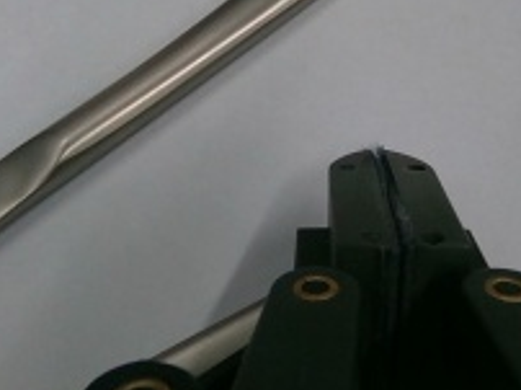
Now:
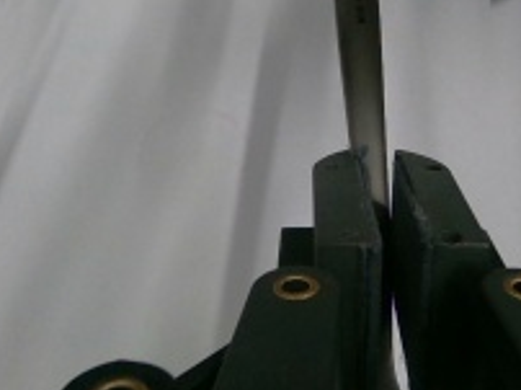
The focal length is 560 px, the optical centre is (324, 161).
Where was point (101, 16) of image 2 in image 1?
out of view
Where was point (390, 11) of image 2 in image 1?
out of view
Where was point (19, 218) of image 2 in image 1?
out of view
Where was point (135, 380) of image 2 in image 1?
on the gripper
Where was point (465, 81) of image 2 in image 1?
out of view
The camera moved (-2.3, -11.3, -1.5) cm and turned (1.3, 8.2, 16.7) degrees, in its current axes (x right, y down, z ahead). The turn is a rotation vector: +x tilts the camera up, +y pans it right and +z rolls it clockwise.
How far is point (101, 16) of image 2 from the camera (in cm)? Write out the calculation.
Same point in image 1: out of view, so can't triangulate
Estimated depth ≈ 23.2 cm
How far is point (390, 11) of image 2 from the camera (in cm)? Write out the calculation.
Same point in image 1: out of view, so can't triangulate
Estimated depth ≈ 24.7 cm
